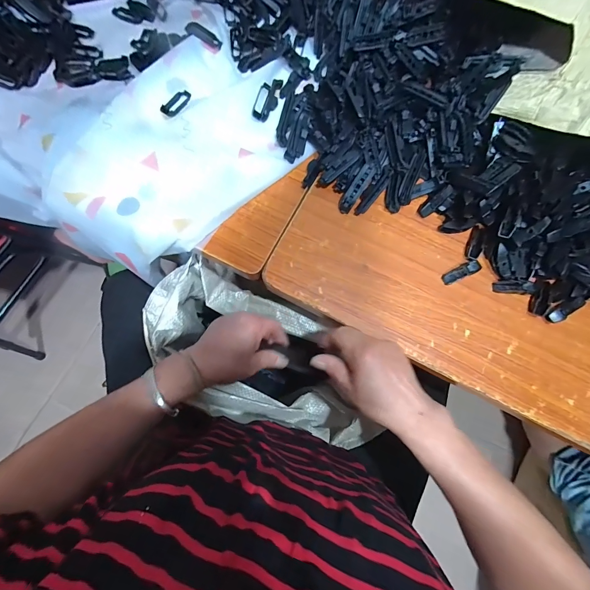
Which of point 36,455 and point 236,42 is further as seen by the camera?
point 236,42

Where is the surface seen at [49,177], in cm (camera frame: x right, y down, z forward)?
(-35.2, -16.8, 43.9)

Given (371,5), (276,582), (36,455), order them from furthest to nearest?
(371,5) > (36,455) > (276,582)

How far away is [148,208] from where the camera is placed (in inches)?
16.77

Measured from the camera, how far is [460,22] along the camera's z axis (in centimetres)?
42.0

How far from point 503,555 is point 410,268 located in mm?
302

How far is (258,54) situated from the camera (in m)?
0.491

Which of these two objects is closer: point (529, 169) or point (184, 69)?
point (529, 169)

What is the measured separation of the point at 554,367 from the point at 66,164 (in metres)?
0.709

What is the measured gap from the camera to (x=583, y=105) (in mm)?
354

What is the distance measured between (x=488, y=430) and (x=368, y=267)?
849 mm

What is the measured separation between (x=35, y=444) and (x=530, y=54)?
28.33 inches

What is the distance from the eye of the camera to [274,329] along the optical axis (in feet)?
1.294

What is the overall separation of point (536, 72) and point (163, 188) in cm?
51.1

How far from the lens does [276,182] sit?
0.443 m

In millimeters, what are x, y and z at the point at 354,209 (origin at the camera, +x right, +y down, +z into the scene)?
(84, -121, 434)

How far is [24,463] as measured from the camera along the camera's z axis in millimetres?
271

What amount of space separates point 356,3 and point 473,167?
28.8cm

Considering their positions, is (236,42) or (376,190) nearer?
(376,190)

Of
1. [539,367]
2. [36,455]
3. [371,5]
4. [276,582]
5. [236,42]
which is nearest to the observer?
[276,582]

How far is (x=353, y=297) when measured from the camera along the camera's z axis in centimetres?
40.9

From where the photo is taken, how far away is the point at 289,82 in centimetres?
47.3

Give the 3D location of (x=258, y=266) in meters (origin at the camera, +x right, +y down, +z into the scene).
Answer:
(-0.051, -0.040, 0.421)
